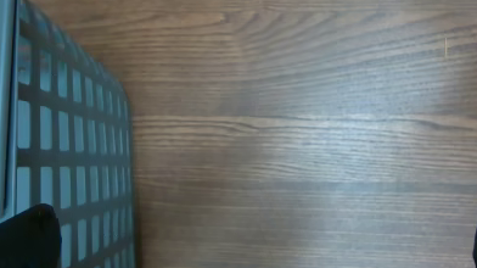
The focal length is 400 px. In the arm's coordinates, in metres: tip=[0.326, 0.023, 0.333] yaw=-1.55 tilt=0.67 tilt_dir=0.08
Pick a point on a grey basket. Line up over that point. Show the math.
Grey basket: pixel (0, 109)
Where the gripper would land: (273, 185)
Gap right in the picture ~ -0.113 m
Gap up in the picture ~ 0.037 m
Picture right, in the arm's axes = (cos(yaw), sin(yaw)) = (cos(-1.55), sin(-1.55)) = (0.021, -1.000)
Picture up, in the arm's axes = (-sin(yaw), cos(yaw)) = (1.000, 0.021)
Move = gap right * picture right + gap up * picture up = -0.113 * (0.021, -1.000) + 0.037 * (1.000, 0.021) = (0.035, 0.114) m
Target = tip + move = (0.326, 0.023) + (0.035, 0.114) = (0.361, 0.137) m
Distance to move = sqrt(0.035**2 + 0.114**2) = 0.119 m
Lined up before the move (within 0.02 m)? 0.119 >= 0.02, so no
